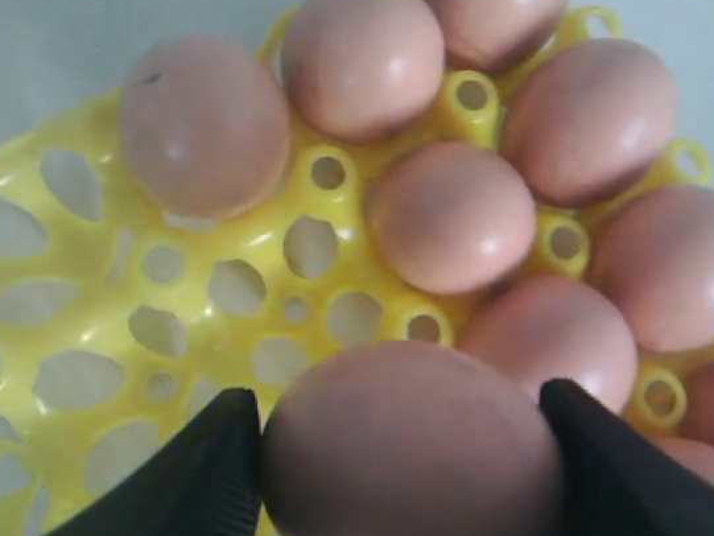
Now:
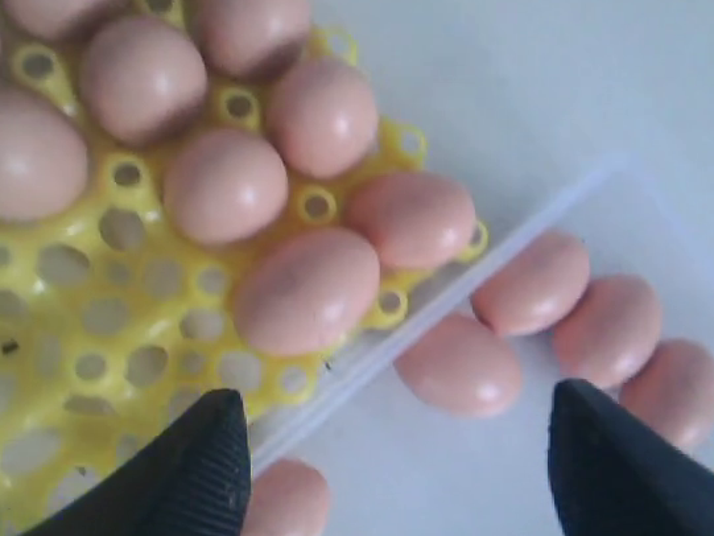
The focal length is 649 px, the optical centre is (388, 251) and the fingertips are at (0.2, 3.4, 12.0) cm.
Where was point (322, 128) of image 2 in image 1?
[694, 291]
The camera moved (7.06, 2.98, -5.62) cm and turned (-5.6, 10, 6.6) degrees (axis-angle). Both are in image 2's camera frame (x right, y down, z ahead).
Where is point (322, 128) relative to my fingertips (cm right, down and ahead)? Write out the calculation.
Match in image 1: (694, 291)
Lens distortion: small
Corrected for the turn = (694, 291) rotated by (5.6, -10, -6.6) degrees = (564, 200)
Shift in x = 564 - 322 = 242 px
Pixels from centre = 564 - 388 = 176 px
Depth = (focal length × move right - pixels from centre × move ahead) / shift = (649 × 7.06 - 176 × (-5.62)) / 242 = (4581.94 - (-989.12)) / 242 = 5571.06 / 242 = 23.0 cm
Right of the camera = (x - centre x) × depth / focal length = (322 - 388) × 23.0 / 649 = -2.3 cm
Down from the camera = (y - centre y) × depth / focal length = (128 - 251) × 23.0 / 649 = -4.4 cm
From the fingertips = (right, down, depth) - fingertips = (-2.3, -4.4, 23.0) - (0.2, 3.4, 12.0) = (-2.5, -7.8, 11.0) cm
Between the fingers? no
